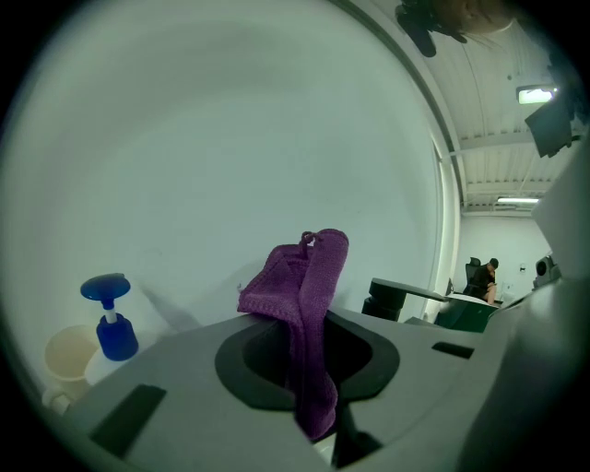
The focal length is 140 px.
### Locate the cloth with one point.
(301, 276)

### please estimate depth for point (272, 132)
Report lengths in m.
0.142

